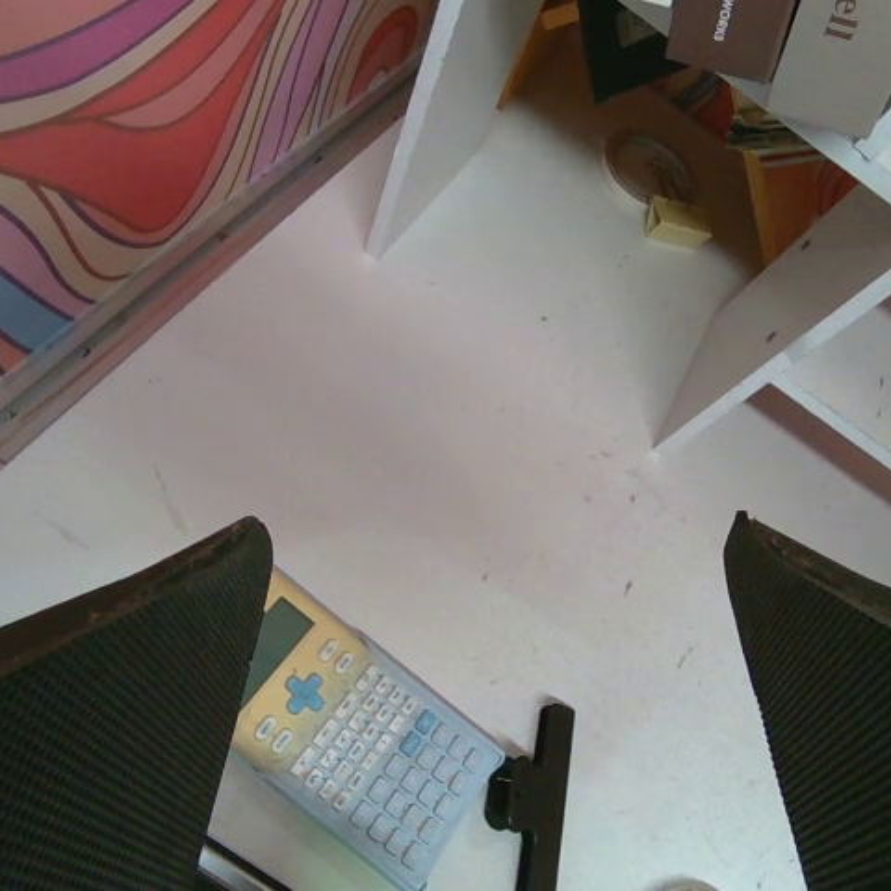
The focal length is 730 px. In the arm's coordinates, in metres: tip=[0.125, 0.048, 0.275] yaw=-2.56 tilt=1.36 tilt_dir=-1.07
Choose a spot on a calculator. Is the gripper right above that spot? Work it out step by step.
Calculator: pixel (342, 728)
Going straight down, the gripper lands at: (318, 698)
Gap right in the image: about 0.014 m
Gap up in the image: about -0.014 m
Image right, in the arm's axes = (cos(yaw), sin(yaw)) = (cos(-2.56), sin(-2.56)) = (-0.836, -0.549)
Image up, in the arm's axes = (-sin(yaw), cos(yaw)) = (0.549, -0.836)
Move = gap right * image right + gap up * image up = 0.014 * (-0.836, -0.549) + (-0.014) * (0.549, -0.836) = (-0.019, 0.004) m
Target = tip + move = (0.125, 0.048) + (-0.019, 0.004) = (0.106, 0.052) m
Distance to move = sqrt((-0.019)^2 + 0.004^2) = 0.019 m
Lined up (within 0.02 m)? 0.019 < 0.02, so yes
